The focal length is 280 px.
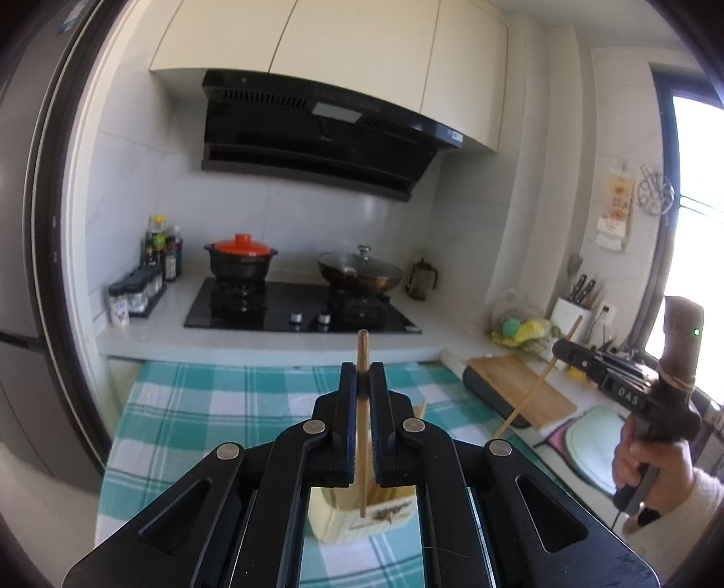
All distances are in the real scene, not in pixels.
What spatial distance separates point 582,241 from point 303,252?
3.970 ft

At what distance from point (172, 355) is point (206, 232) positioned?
0.624 metres

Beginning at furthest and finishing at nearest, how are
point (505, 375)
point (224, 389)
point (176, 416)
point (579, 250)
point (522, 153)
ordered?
1. point (579, 250)
2. point (522, 153)
3. point (505, 375)
4. point (224, 389)
5. point (176, 416)

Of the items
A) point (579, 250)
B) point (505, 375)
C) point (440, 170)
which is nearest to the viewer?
point (505, 375)

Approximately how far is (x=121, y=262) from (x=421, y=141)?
1.121m

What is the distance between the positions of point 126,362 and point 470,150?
143.5cm

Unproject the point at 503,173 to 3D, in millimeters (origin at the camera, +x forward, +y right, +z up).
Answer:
(896, 553, 484)

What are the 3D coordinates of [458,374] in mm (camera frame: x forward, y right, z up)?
(790, 298, -228)

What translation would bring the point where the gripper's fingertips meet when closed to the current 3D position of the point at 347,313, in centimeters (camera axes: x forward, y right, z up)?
(82.6, -4.1, -1.3)

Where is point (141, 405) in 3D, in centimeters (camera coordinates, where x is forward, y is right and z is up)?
(41.9, -45.3, -22.0)

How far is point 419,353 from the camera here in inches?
32.98

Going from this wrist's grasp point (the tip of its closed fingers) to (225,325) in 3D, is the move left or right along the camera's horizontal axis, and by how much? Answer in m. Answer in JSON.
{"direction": "left", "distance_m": 0.367}

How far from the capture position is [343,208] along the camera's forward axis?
3.881 ft

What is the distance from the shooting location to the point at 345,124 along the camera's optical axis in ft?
2.807

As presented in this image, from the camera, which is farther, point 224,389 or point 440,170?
point 440,170

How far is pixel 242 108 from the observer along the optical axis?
0.703 meters

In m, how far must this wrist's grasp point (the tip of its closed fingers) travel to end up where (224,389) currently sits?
0.550

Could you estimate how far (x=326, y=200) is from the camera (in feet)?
3.752

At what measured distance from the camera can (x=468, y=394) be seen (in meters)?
0.726

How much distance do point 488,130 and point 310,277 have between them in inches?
39.01

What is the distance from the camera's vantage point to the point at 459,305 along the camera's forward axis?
112.3 centimetres

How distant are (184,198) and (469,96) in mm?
1178

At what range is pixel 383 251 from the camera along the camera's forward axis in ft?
4.341

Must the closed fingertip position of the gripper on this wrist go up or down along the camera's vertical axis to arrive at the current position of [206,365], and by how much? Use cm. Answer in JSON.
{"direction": "down", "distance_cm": 12.8}

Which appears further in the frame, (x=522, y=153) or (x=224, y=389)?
(x=522, y=153)

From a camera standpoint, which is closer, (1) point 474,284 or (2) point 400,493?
(2) point 400,493

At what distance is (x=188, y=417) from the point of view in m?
0.447
